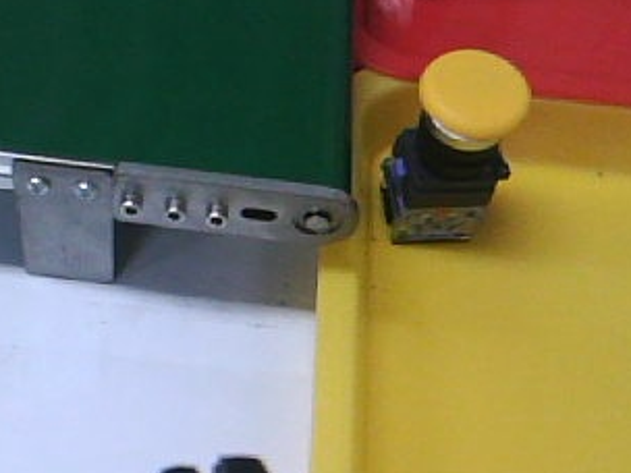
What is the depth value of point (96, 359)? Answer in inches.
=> roughly 14.3 in
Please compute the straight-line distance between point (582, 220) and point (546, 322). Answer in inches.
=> roughly 2.1 in
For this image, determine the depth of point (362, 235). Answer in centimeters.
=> roughly 39.1 cm
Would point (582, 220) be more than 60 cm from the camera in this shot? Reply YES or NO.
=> NO
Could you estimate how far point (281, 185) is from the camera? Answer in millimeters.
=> roughly 331 mm
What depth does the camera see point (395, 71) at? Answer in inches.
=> roughly 16.6 in
